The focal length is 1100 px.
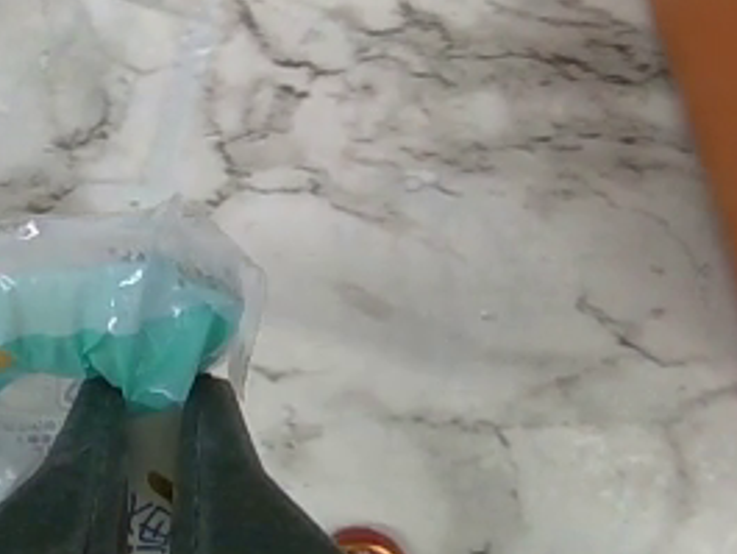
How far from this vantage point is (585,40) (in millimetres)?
266

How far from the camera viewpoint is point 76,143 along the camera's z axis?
10.67 inches

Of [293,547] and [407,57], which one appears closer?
[293,547]

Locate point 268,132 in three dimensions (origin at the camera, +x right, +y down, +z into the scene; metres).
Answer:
(-0.025, -0.036, 0.271)

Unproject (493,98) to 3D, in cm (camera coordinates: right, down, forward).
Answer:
(2.9, -4.3, 26.9)

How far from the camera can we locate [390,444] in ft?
0.935

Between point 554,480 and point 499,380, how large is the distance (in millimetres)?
30

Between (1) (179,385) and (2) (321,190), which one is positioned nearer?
(1) (179,385)

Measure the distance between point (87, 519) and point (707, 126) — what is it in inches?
7.43

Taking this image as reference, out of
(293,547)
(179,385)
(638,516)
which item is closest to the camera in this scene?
(293,547)

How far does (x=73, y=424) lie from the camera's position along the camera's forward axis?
12.0 cm

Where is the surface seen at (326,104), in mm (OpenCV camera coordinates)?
(-11, -42, 269)

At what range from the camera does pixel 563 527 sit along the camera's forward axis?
0.289 metres

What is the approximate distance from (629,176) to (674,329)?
0.039 m

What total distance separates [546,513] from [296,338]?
3.07 inches

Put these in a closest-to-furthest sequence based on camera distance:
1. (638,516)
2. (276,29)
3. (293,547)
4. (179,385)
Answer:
1. (293,547)
2. (179,385)
3. (276,29)
4. (638,516)

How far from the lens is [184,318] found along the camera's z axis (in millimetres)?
128

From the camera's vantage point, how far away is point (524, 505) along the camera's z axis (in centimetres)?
28.8

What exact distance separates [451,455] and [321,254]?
61 mm

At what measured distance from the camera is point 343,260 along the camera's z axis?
27.6cm

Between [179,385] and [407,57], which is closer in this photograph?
[179,385]

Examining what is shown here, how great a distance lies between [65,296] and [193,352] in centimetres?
1.7

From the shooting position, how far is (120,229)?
0.435 ft
